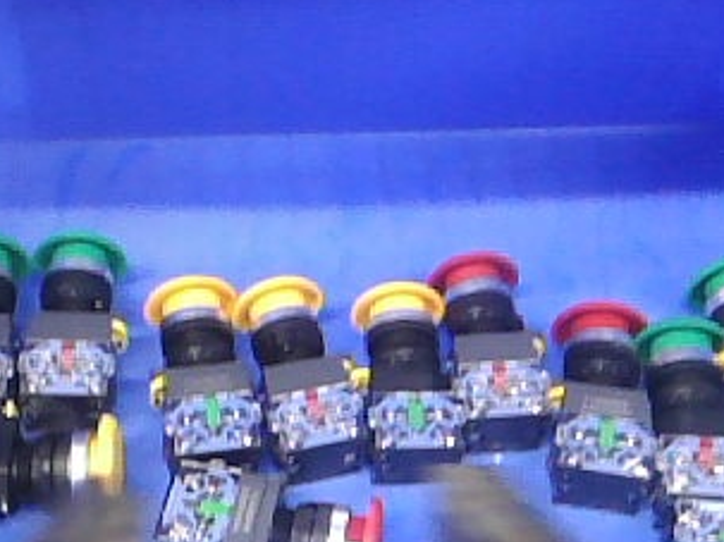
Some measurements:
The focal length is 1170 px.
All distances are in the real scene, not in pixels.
<question>How far is the point at (46, 3) away from the point at (667, 285)? Answer in a sentence.</question>
<answer>The distance from the point at (46, 3) to the point at (667, 285) is 29.5cm.</answer>
<question>I need to know: is the point at (46, 3) over 70cm from the camera?</question>
<answer>No.</answer>
<question>Guess how far the point at (526, 464) is from the lens. Answer in a sentence.</question>
<answer>The camera sees the point at (526, 464) at a depth of 46.0cm.</answer>
<question>What depth would a depth sensor at the camera report for the point at (419, 185)? Answer in a sentence.</question>
<answer>The point at (419, 185) lies at roughly 55.5cm from the camera.</answer>
